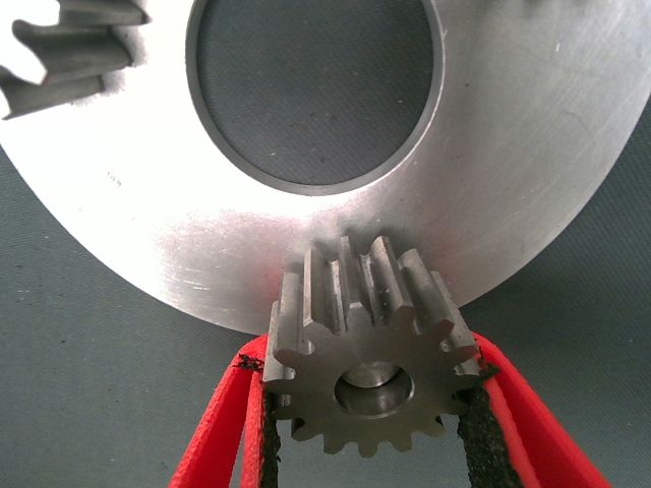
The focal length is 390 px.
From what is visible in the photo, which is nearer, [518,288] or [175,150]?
[175,150]

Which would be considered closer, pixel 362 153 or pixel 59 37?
pixel 59 37

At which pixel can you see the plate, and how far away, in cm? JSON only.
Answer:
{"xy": [509, 153], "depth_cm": 8.8}

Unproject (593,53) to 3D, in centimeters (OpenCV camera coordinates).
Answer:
(5.3, -3.7, 7.8)

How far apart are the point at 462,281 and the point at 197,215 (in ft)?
0.23

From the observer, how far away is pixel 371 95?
0.09 m

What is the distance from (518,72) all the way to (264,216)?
63 millimetres

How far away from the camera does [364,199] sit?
9.5cm

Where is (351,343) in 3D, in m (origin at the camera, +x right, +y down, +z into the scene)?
(0.004, 0.019, 0.070)

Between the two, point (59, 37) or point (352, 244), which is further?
point (352, 244)

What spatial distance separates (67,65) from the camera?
0.227 ft

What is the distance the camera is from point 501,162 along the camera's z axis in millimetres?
89

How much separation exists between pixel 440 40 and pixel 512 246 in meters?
0.05

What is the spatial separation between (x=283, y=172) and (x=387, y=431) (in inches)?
2.43

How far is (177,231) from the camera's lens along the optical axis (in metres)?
0.10

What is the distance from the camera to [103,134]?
0.08m

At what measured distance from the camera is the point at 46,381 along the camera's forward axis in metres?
0.13

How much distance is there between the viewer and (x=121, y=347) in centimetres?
12.3

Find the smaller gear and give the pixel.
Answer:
(371,369)
